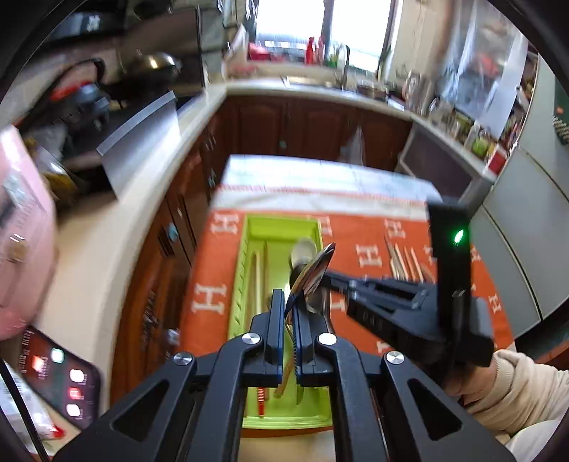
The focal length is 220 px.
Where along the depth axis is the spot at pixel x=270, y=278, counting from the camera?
about 30.8 centimetres
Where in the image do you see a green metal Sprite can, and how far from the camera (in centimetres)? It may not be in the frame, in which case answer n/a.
n/a
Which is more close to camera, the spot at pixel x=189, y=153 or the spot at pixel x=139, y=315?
the spot at pixel x=139, y=315
